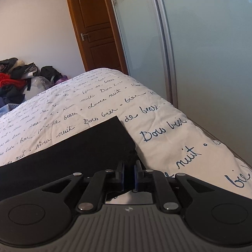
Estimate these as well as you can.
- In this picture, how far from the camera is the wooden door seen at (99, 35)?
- ~214.1 centimeters.
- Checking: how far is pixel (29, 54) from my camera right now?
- ~186.6 centimeters.
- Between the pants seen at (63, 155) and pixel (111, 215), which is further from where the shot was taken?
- The pants seen at (63, 155).
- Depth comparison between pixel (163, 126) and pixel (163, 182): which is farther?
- Pixel (163, 126).
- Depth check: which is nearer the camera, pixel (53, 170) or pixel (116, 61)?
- Pixel (53, 170).
